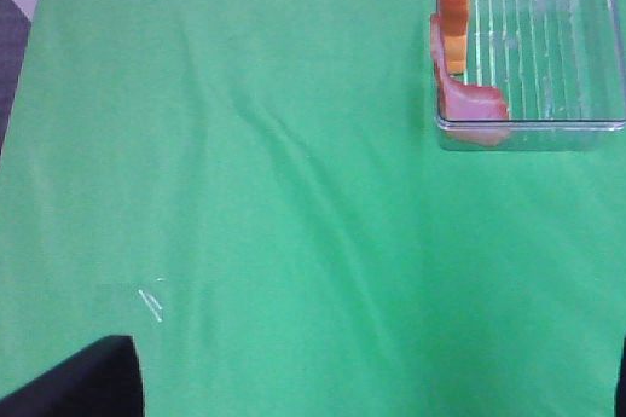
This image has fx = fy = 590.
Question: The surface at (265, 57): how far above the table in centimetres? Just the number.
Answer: 0.0

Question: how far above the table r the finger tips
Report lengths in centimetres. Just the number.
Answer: 28.2

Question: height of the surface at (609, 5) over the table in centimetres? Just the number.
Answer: 4.7

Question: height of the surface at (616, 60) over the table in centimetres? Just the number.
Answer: 4.2

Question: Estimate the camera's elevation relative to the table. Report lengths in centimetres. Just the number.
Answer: 40.6

